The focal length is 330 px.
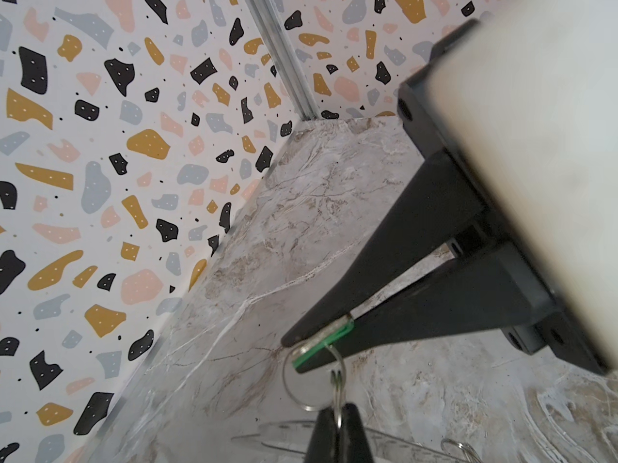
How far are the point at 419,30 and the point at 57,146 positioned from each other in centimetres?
56.4

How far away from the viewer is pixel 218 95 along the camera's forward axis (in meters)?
0.613

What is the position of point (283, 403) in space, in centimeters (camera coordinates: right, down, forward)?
(-2.8, 19.1, 38.3)

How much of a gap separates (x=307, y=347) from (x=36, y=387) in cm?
50.7

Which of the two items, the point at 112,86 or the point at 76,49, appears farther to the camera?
the point at 112,86

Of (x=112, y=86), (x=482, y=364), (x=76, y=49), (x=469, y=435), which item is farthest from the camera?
(x=112, y=86)

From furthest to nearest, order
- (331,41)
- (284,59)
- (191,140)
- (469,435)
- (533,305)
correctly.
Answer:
(284,59) → (331,41) → (191,140) → (469,435) → (533,305)

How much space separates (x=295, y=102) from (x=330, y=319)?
29.17 inches

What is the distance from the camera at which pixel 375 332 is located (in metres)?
0.097

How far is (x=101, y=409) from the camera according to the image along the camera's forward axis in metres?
0.502

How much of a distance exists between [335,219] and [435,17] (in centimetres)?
35.2

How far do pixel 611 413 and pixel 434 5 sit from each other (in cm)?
55.4

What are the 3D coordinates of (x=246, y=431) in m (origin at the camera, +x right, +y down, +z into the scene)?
(-0.071, 0.220, 0.381)

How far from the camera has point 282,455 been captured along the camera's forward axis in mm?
349

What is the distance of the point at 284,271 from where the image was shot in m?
0.505

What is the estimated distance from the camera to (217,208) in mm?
637

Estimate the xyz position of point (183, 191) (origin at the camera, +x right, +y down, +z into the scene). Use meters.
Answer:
(-0.211, -0.062, 0.578)

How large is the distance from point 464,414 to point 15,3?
63.1cm

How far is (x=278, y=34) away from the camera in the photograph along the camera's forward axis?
67.7cm

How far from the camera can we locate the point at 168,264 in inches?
22.36

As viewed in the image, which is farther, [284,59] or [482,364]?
[284,59]

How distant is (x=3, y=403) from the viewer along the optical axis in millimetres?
414

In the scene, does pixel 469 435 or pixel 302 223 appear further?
pixel 302 223
